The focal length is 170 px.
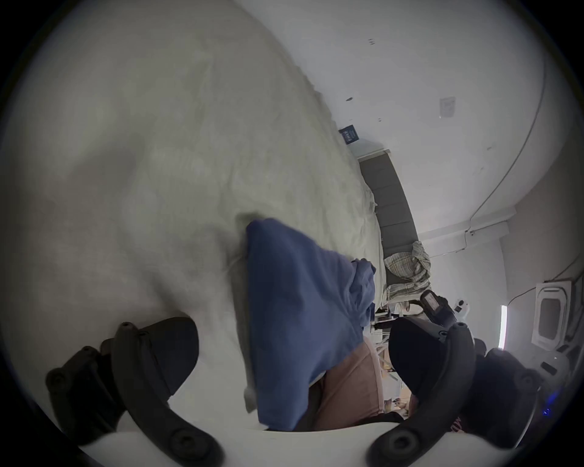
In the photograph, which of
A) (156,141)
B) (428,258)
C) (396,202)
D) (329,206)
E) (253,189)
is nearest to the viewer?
(156,141)

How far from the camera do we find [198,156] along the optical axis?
92 mm

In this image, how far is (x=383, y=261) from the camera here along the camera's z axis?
100.0 centimetres

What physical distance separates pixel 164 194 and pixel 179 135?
0.137 ft

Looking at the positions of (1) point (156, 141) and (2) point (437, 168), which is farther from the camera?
(2) point (437, 168)

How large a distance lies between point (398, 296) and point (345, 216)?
2.879ft

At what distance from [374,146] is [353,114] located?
40.7 centimetres

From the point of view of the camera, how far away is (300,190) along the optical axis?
21.3 centimetres

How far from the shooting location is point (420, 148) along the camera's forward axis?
1.22 m

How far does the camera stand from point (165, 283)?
0.07m

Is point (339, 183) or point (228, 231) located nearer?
point (228, 231)

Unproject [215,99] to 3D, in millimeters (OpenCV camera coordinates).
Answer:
(-65, -114, 109)

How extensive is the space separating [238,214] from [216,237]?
0.084 feet

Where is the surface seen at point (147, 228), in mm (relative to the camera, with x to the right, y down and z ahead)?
(-66, -2, 61)

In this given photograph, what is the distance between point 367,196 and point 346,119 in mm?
581

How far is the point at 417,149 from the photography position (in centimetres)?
123.2

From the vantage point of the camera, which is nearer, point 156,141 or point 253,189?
point 156,141

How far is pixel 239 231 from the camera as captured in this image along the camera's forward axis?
11.0 centimetres

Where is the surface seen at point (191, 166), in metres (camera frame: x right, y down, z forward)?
(-0.060, -0.040, 0.086)

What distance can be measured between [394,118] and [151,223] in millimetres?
1496

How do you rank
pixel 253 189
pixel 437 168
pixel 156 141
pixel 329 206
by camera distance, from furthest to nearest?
pixel 437 168 → pixel 329 206 → pixel 253 189 → pixel 156 141

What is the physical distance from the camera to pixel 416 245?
911 mm

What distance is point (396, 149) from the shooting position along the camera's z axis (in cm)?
127.3
